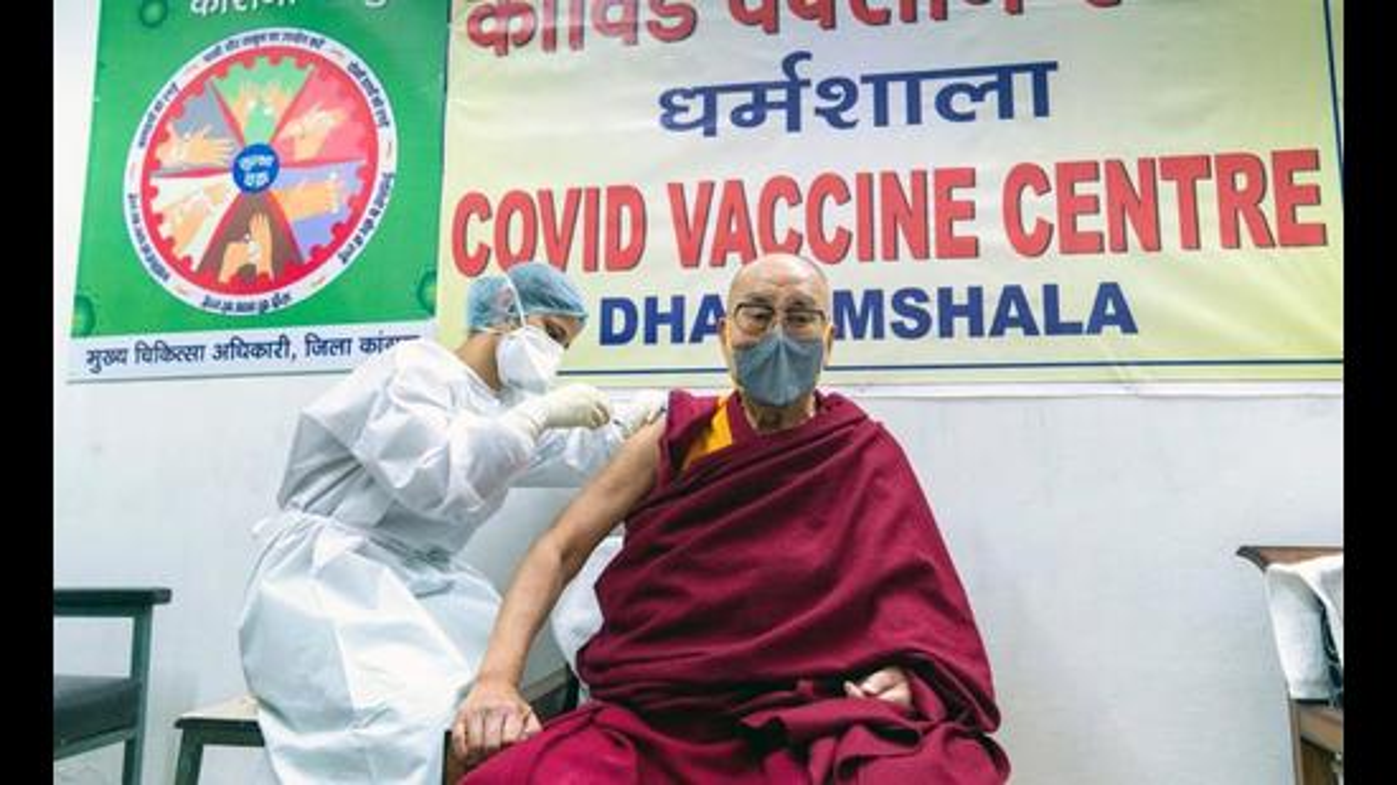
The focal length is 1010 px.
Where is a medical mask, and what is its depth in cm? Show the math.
Location: (778, 367)
Endpoints: (737, 377), (824, 359)
Span in the image = √((824 - 737)² + (377 - 359)²) = 89 px
Real span ≈ 13.6 cm
Depth = focal length · real span / span in the image = 1010 · 13.6 / 89 = 154.3 cm
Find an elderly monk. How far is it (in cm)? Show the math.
Location: (753, 590)
Endpoints: (610, 778), (875, 422)
Span in the image = √((875 - 610)² + (778 - 422)²) = 444 px
Real span ≈ 62.4 cm
Depth = focal length · real span / span in the image = 1010 · 62.4 / 444 = 141.9 cm
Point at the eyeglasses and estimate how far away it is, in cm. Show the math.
Location: (768, 318)
Endpoints: (732, 316), (824, 323)
Span in the image = √((824 - 732)² + (323 - 316)²) = 92 px
Real span ≈ 14.3 cm
Depth = focal length · real span / span in the image = 1010 · 14.3 / 92 = 157.0 cm
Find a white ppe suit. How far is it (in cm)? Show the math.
Location: (387, 565)
Endpoints: (306, 783), (458, 362)
Span in the image = √((458 - 306)² + (783 - 362)²) = 448 px
Real span ≈ 71.5 cm
Depth = focal length · real span / span in the image = 1010 · 71.5 / 448 = 161.2 cm
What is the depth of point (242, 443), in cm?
221.0
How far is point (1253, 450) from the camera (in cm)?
184.0
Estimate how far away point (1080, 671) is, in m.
1.833
